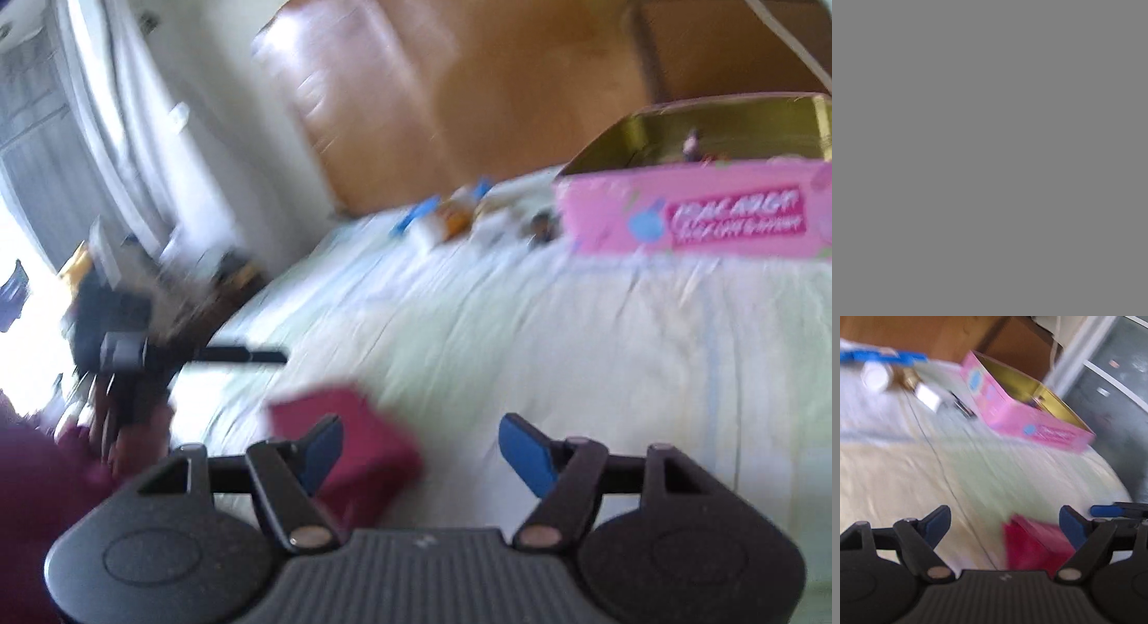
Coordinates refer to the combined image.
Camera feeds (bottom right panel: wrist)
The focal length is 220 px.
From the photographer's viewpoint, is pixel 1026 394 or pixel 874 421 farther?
pixel 1026 394

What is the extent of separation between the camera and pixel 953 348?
54.3 centimetres

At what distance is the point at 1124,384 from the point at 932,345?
2.109 feet

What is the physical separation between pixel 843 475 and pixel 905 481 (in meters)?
0.057

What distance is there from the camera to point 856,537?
7.8 centimetres

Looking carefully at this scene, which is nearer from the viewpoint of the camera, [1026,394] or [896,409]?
[896,409]

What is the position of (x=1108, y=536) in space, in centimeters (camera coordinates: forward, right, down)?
(8.1, 4.7, 2.8)

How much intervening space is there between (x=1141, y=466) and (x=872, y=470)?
76.1 centimetres

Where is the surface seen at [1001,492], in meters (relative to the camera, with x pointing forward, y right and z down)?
(0.253, 0.008, 0.026)

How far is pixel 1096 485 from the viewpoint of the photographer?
0.448 m

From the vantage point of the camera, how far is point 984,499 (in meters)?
0.230

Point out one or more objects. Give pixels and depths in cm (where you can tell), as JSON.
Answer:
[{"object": "white bottle", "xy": [876, 376], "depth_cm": 25.2}, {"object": "brown cabinet", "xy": [1021, 341], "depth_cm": 61.2}, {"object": "magenta case", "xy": [1033, 545]}, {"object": "pink tin box", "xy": [1023, 415], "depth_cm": 37.0}, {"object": "white charger", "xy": [929, 396], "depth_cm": 31.7}, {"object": "blue plastic toy", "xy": [869, 356], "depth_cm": 25.4}]

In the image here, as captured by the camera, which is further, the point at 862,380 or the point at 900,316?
the point at 900,316

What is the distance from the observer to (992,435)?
35.2cm

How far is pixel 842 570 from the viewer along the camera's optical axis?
0.055 m

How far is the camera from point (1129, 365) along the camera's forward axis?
62.3 cm

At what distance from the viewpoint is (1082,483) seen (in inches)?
15.95

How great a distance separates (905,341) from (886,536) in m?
0.530
